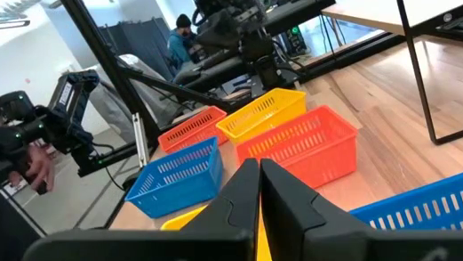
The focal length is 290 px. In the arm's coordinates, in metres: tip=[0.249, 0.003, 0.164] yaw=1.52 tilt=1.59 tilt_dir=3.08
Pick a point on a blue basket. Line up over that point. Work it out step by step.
Blue basket: pixel (178, 183)
Where the gripper would land: below the picture
Gap right in the picture: about -0.160 m
Gap up in the picture: about 0.279 m
Picture right, in the arm's axes = (cos(yaw), sin(yaw)) = (cos(1.52), sin(1.52)) = (0.051, 0.999)
Picture up, in the arm's axes = (-sin(yaw), cos(yaw)) = (-0.999, 0.051)
Move = gap right * picture right + gap up * picture up = -0.160 * (0.051, 0.999) + 0.279 * (-0.999, 0.051) = (-0.287, -0.146) m
New position = tip + move = (0.249, 0.003) + (-0.287, -0.146) = (-0.038, -0.143) m
Length of the move = sqrt((-0.287)^2 + (-0.146)^2) = 0.322 m
Lined up before the move (within 0.02 m)? 0.322 >= 0.02, so no
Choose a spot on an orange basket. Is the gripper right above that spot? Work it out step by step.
Orange basket: pixel (318, 157)
Where the gripper would land: below the picture
Gap right in the picture: about 0.040 m
Gap up in the picture: about 0.212 m
Picture right, in the arm's axes = (cos(yaw), sin(yaw)) = (cos(1.52), sin(1.52)) = (0.051, 0.999)
Picture up, in the arm's axes = (-sin(yaw), cos(yaw)) = (-0.999, 0.051)
Move = gap right * picture right + gap up * picture up = 0.040 * (0.051, 0.999) + 0.212 * (-0.999, 0.051) = (-0.210, 0.051) m
New position = tip + move = (0.249, 0.003) + (-0.210, 0.051) = (0.039, 0.054) m
Length of the move = sqrt((-0.210)^2 + 0.051^2) = 0.216 m
Lined up (within 0.02 m)? 0.216 >= 0.02, so no
